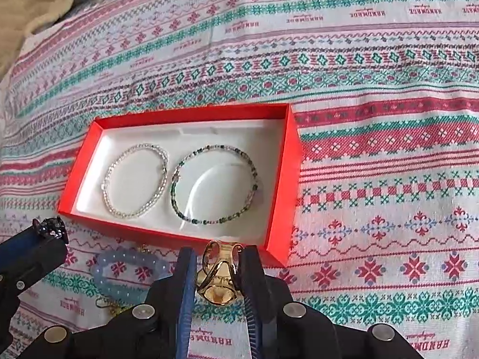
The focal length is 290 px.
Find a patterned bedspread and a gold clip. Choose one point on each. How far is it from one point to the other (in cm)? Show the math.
Patterned bedspread: at (444, 75), depth ~ 18.9 cm
Gold clip: at (217, 288), depth ~ 11.3 cm
Difference across the image ~ 23.9 cm
Depth difference = 18.9 - 11.3 = 7.6 cm
Distance = sqrt(difference across the image**2 + depth difference**2) = sqrt(23.9**2 + 7.6**2) = 25.1 cm
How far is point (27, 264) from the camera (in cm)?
12.6
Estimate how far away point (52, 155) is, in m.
0.341
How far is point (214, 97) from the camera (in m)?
0.266
